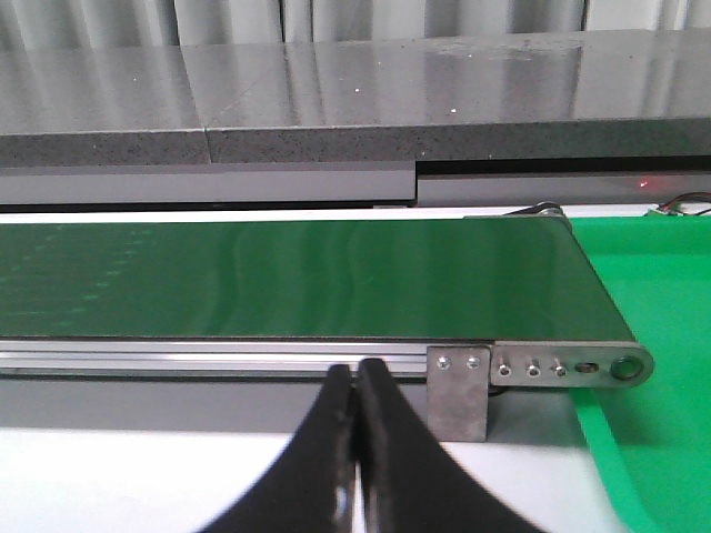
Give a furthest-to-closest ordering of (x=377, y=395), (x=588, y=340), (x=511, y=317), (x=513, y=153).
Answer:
1. (x=513, y=153)
2. (x=511, y=317)
3. (x=588, y=340)
4. (x=377, y=395)

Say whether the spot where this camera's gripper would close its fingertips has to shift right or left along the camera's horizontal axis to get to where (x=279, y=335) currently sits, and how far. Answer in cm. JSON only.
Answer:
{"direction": "left", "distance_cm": 4.3}

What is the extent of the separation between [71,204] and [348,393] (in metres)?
0.643

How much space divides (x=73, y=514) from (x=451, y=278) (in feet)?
0.812

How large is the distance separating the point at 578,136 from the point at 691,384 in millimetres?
279

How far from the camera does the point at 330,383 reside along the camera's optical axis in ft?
0.331

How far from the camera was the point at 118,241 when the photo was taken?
16.17 inches

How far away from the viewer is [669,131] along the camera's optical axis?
53.3cm

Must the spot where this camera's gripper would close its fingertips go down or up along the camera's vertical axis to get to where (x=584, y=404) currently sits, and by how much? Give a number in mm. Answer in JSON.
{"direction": "down", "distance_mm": 50}

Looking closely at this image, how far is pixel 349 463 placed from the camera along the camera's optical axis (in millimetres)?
78

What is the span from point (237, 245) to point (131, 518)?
0.183m

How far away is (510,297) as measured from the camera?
0.323 meters

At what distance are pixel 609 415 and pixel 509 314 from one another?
0.092 metres

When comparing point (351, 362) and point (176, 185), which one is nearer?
point (351, 362)

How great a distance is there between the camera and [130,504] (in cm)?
29.3

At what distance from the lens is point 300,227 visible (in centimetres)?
41.8

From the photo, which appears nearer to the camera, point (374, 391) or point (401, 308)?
point (374, 391)

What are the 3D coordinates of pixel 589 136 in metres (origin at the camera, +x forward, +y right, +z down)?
(0.541, 0.233, -0.116)

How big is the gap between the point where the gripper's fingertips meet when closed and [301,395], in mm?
255

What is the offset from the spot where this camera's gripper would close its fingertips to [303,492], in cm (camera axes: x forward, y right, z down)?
(-4.8, -0.9, -0.2)

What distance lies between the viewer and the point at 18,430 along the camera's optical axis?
1.128ft

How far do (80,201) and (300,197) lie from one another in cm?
25.9

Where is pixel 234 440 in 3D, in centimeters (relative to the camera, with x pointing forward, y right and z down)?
(32.9, -7.0, 11.2)

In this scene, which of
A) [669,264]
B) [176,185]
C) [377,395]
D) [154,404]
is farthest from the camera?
[176,185]

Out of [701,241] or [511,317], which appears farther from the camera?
[701,241]

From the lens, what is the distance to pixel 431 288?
336 millimetres

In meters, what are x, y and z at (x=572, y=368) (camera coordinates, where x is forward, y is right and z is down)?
(0.285, 0.114, 0.059)
